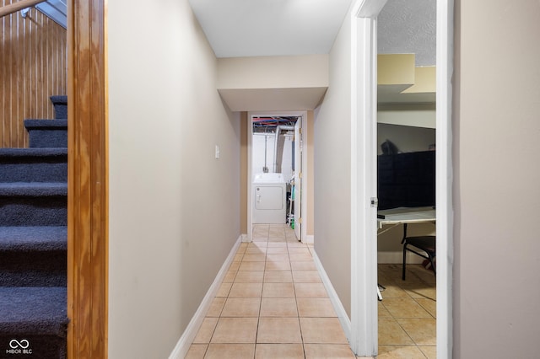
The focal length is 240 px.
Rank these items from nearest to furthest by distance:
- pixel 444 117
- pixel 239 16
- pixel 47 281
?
pixel 444 117, pixel 47 281, pixel 239 16

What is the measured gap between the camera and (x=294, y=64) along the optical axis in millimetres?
2314

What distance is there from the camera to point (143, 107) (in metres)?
1.05

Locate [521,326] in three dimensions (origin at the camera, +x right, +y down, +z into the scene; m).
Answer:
(0.53, 0.31, 0.50)

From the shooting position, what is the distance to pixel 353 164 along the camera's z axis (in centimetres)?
151

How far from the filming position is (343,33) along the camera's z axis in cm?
177

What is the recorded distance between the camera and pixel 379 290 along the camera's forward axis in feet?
7.39

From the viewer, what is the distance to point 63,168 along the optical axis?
140 cm

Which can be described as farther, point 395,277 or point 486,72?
point 395,277

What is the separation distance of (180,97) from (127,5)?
543mm

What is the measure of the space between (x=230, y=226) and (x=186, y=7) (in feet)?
7.49

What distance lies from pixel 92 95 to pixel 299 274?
2.48 meters

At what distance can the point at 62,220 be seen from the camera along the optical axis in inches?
45.8

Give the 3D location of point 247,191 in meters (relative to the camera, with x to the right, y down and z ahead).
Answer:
(-0.37, 0.20, 3.90)

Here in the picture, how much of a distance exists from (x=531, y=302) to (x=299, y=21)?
2009 mm

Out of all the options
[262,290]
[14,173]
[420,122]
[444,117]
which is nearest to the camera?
[444,117]

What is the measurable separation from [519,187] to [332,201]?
1595 mm

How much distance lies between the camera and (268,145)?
687cm

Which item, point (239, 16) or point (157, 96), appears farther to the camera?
point (239, 16)

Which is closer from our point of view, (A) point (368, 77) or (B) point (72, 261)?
(B) point (72, 261)

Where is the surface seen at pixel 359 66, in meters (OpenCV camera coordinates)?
(0.55, -0.69, 1.46)

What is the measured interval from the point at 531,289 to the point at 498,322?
130 millimetres

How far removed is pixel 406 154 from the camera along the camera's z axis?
7.96ft
